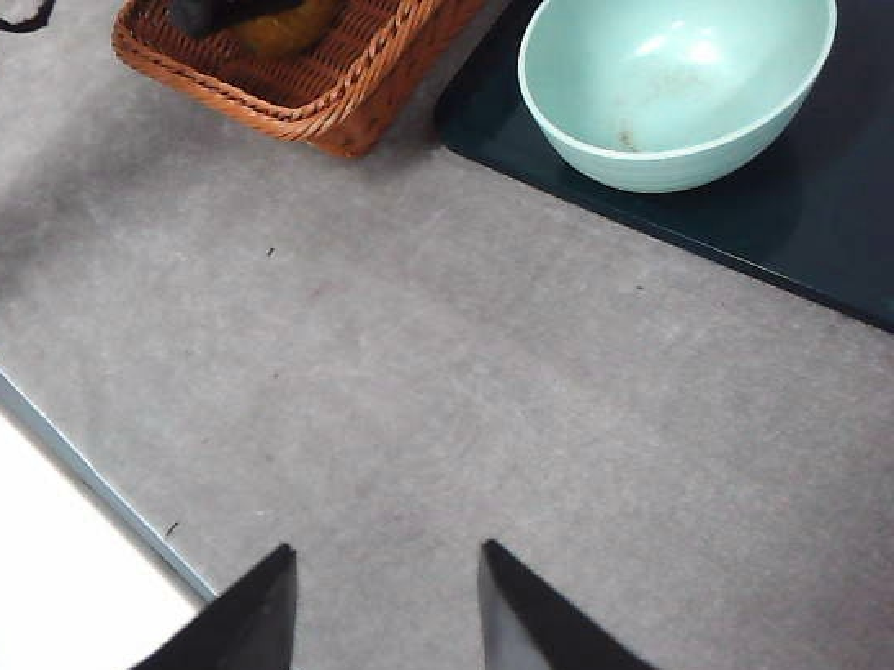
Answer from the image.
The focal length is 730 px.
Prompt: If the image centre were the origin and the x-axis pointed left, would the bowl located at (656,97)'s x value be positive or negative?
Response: negative

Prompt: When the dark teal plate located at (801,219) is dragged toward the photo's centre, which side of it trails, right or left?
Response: right

